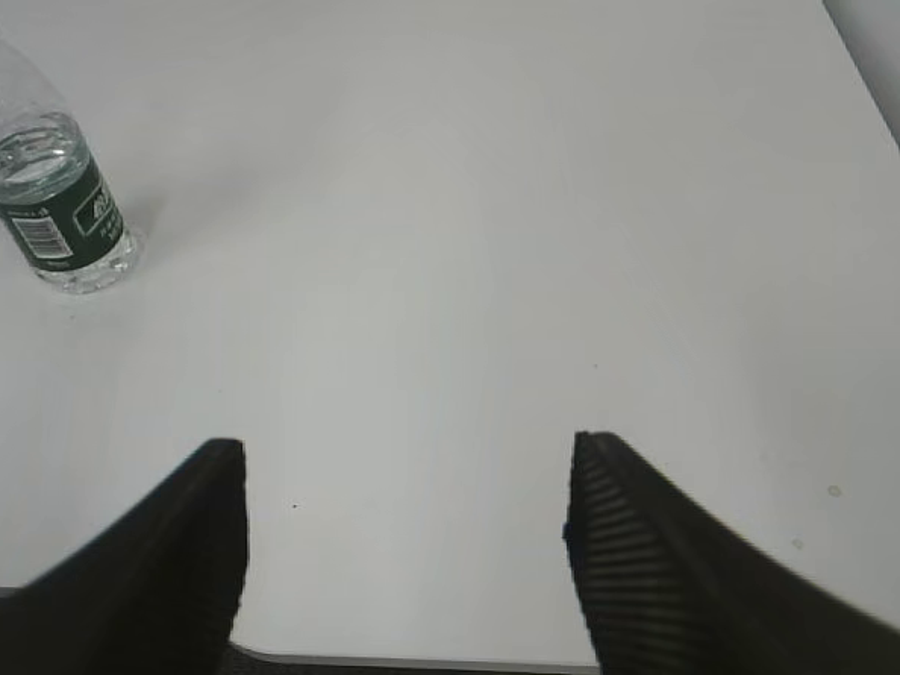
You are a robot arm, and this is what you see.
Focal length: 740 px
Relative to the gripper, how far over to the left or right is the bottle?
189 mm left
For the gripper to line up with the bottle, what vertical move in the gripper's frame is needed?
4 mm up
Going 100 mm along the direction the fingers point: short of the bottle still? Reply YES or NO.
YES
